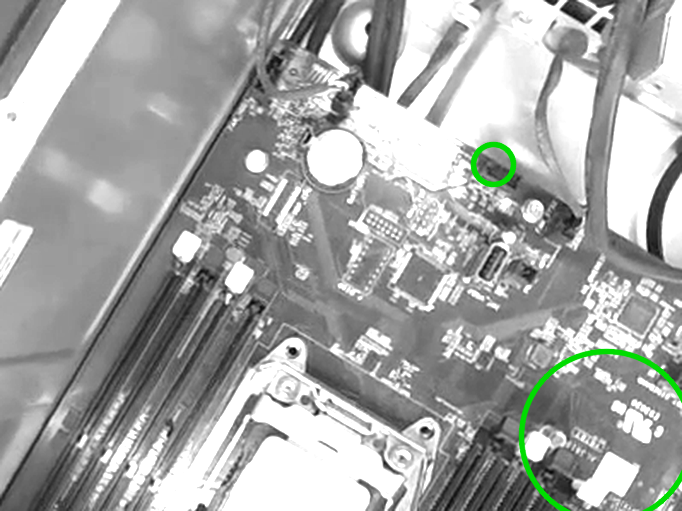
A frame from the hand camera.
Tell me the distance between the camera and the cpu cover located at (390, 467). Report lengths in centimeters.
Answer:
23.6
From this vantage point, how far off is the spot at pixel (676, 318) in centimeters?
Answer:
25.8
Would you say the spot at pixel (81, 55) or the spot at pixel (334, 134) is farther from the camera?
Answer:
spot at pixel (334, 134)
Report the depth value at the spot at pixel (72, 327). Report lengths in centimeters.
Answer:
20.7
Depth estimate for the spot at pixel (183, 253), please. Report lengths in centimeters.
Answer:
22.4
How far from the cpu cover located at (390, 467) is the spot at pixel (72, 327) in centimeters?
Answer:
11.8
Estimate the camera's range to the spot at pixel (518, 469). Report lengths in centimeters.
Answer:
23.9
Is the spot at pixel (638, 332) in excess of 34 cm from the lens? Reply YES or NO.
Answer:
NO
